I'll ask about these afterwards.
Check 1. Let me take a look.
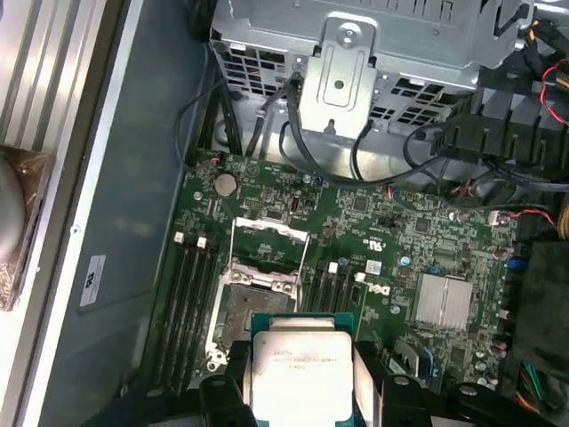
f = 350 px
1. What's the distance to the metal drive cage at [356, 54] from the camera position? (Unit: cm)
24.5 centimeters.
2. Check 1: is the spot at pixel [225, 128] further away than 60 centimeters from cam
No.
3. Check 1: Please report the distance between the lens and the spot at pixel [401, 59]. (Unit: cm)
24.7 centimeters.
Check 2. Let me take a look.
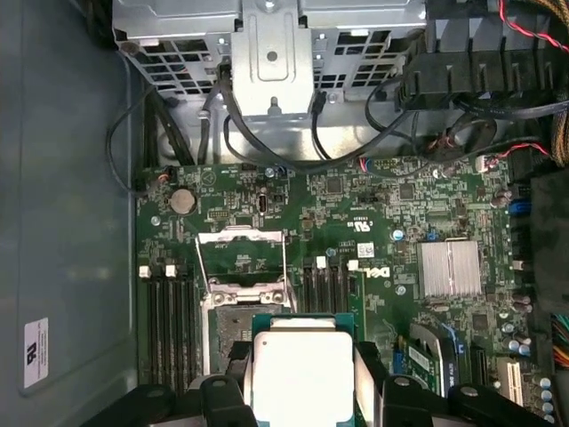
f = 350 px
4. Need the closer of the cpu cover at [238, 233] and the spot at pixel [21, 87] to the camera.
The spot at pixel [21, 87].
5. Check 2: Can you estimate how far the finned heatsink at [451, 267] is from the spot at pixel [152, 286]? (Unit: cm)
23.3 centimeters.
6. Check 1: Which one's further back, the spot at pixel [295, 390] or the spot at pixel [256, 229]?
The spot at pixel [256, 229].
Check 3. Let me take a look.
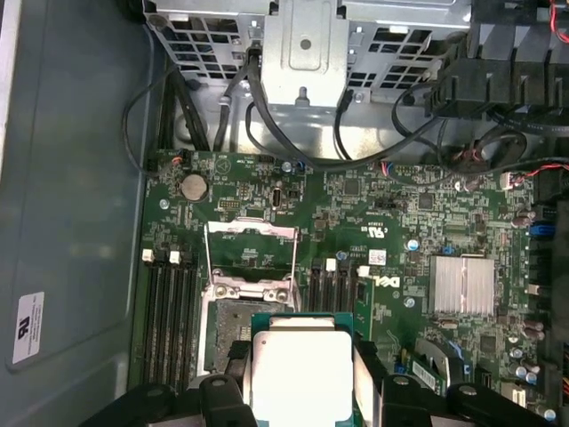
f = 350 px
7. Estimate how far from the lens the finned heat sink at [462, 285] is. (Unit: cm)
25.9 centimeters.
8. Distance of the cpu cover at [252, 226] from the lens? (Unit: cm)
22.9 centimeters.
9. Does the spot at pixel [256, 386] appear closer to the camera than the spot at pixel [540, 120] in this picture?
Yes.
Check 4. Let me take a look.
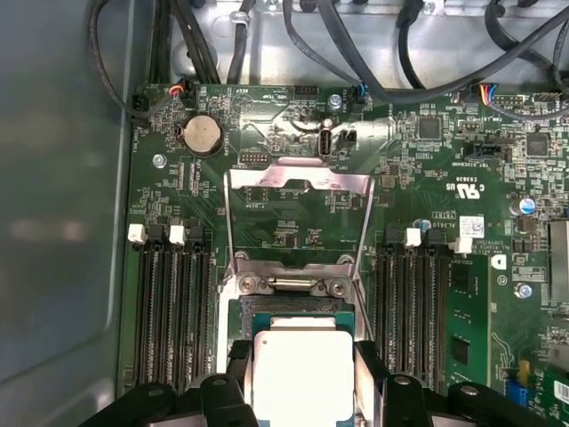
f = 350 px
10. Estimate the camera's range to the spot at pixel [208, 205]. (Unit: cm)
18.9 centimeters.
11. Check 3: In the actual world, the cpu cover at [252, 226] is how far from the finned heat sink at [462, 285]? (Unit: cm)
16.2 centimeters.
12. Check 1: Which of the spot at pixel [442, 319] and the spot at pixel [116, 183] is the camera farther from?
The spot at pixel [442, 319].
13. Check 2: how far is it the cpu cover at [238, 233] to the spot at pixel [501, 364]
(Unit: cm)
22.5 centimeters.
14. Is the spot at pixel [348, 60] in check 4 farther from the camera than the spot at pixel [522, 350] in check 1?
No.
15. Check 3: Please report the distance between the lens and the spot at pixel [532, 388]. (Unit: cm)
26.2 centimeters.
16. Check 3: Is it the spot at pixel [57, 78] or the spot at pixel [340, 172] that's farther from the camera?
The spot at pixel [340, 172].
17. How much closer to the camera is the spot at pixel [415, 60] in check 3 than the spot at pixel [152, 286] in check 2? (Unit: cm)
3.7 centimeters.
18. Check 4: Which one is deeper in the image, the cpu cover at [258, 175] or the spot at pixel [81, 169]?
The cpu cover at [258, 175].
